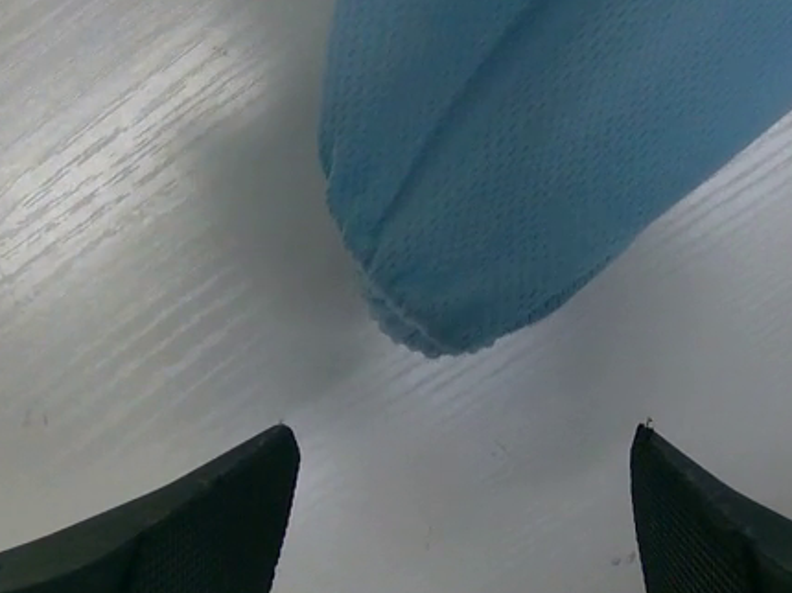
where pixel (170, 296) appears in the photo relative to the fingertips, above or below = above
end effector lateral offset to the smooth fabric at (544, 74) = right by 0.015 m
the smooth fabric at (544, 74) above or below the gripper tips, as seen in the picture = above
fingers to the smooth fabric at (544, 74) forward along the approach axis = 0.024 m
